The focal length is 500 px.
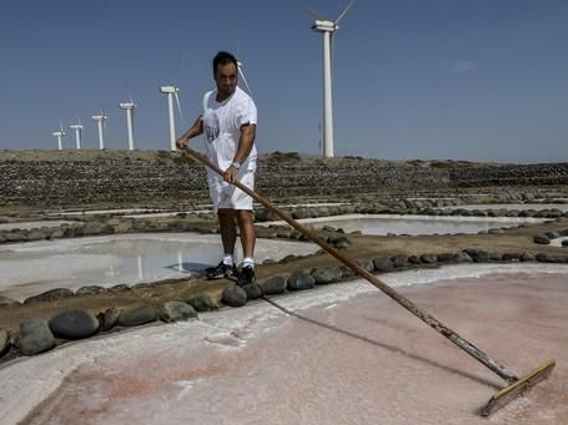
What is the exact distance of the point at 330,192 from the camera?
2784cm

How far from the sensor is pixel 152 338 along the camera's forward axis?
281 centimetres

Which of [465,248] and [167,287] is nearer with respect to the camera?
[167,287]

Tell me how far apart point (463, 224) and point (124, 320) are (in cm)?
798

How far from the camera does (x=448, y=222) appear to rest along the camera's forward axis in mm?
10207

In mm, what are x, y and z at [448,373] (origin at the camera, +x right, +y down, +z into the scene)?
(738, 722, 2209)

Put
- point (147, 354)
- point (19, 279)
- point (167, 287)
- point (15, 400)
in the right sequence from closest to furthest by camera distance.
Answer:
point (15, 400), point (147, 354), point (167, 287), point (19, 279)

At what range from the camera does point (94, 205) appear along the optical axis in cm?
2027

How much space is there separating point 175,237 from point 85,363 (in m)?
5.49

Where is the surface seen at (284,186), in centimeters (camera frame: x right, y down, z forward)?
(0, -141, 2759)

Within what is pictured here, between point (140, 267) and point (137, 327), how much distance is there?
2.53 metres

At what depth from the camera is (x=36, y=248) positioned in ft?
23.5

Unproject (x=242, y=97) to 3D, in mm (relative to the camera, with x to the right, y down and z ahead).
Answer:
(-342, -951, 4236)

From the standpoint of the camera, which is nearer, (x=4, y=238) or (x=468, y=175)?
(x=4, y=238)

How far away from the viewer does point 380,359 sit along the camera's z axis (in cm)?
239

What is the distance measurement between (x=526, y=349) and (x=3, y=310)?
335cm

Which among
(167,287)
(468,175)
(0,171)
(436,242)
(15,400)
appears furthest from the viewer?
(468,175)

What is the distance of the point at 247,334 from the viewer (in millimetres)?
2845

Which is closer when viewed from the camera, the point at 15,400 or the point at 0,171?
the point at 15,400

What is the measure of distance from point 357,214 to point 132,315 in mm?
9767

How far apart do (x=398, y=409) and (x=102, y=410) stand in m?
1.16

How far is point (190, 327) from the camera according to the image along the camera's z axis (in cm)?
300

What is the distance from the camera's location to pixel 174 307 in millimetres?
3177
